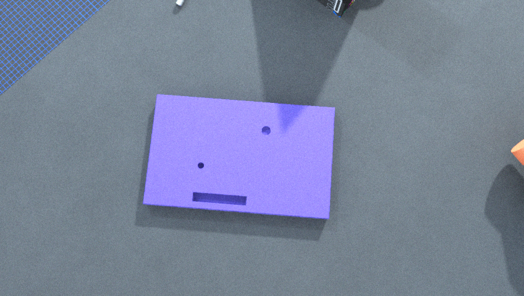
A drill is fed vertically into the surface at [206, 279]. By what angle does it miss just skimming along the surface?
90°
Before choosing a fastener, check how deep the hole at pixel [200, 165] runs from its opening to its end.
0.6 cm
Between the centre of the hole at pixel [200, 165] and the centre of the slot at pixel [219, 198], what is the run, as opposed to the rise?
3.1 cm
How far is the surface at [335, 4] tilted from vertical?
0°
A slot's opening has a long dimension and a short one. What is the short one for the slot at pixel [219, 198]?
0.7 cm
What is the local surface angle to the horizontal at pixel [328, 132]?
0°
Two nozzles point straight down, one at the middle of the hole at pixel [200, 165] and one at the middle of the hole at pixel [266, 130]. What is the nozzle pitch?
6.0 cm
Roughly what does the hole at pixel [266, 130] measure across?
0.8 cm
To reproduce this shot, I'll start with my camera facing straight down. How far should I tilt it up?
10°
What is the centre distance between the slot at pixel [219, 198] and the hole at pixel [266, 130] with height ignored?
6.7 cm
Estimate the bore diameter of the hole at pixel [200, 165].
0.5 cm
